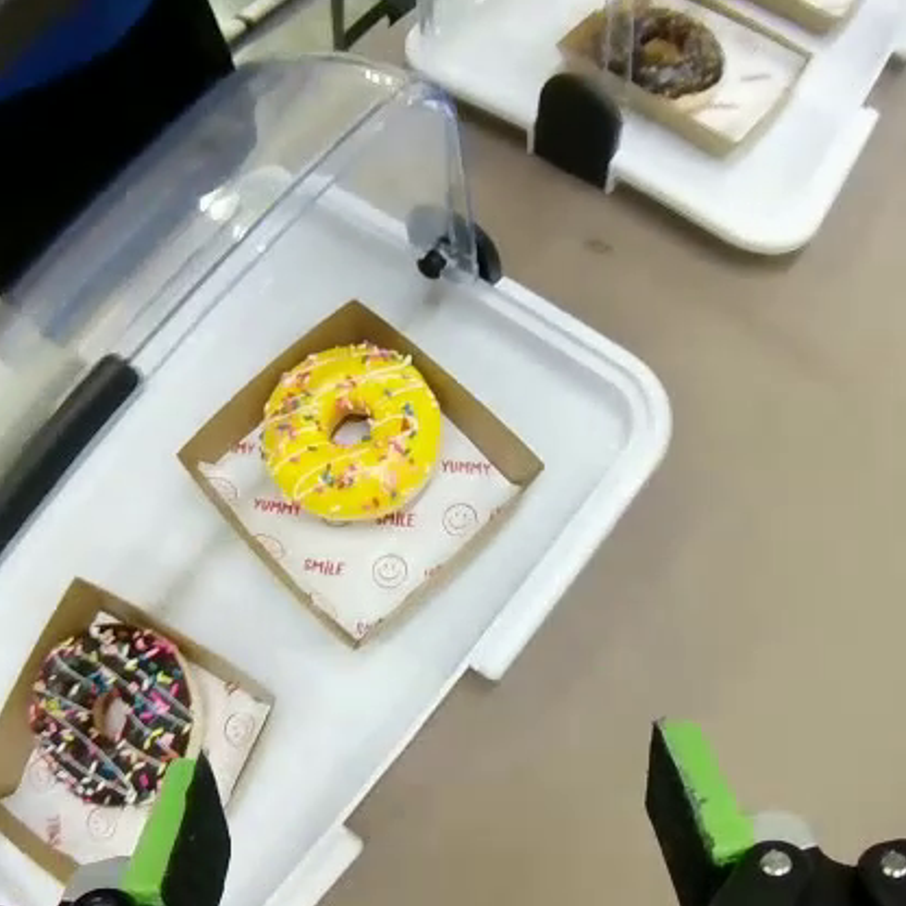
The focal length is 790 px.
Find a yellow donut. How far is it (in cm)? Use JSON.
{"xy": [364, 482], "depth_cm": 38.2}
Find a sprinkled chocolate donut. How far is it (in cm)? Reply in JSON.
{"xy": [112, 695], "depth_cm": 36.0}
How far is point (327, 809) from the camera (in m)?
0.37
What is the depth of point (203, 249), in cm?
25.8
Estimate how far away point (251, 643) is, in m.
0.40
